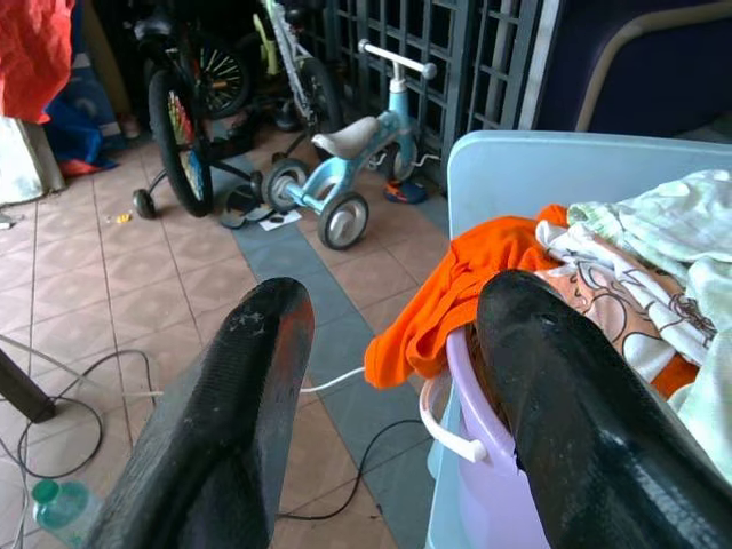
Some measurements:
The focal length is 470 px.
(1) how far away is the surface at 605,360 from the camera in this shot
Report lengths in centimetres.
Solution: 6.5 cm.
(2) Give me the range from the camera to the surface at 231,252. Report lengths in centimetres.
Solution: 126.0 cm.
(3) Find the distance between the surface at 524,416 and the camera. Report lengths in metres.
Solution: 0.082 m.
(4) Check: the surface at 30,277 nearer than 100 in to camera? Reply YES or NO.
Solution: YES.
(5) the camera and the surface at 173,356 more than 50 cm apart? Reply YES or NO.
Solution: YES.
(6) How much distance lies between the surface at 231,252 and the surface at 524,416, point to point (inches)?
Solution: 49.1 in.
